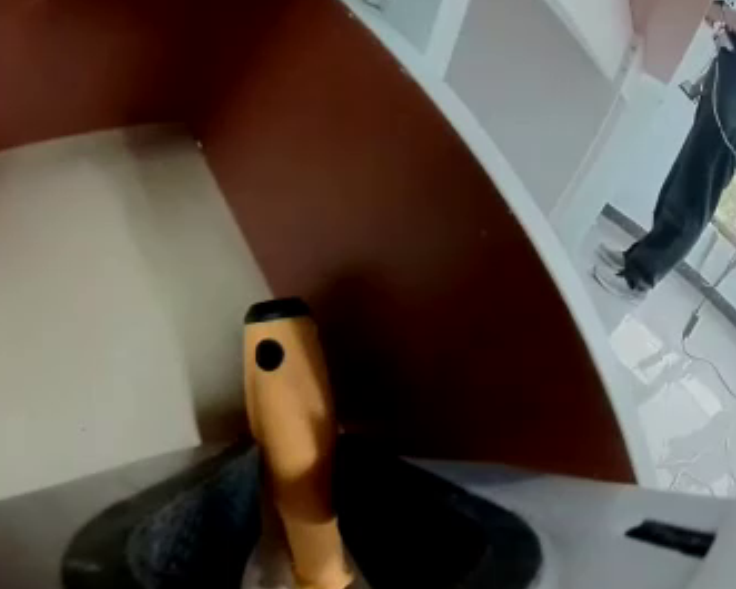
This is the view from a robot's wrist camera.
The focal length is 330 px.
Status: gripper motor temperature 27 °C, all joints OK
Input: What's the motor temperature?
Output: 27 °C
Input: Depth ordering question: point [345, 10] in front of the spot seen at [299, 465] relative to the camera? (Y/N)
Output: Y
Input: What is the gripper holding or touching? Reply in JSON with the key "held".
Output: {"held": "an orange handle-like object with a black end"}
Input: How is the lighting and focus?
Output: The picture is a bit soft, with dark shadows up close and a brighter background on the right.
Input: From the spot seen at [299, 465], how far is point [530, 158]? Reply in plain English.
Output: 23.3 inches or so.
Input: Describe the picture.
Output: A dark gripper holds an orange handle-like object by a brown-walled compartment with a beige surface, while someone in dark trousers stands in the bright room on the right.
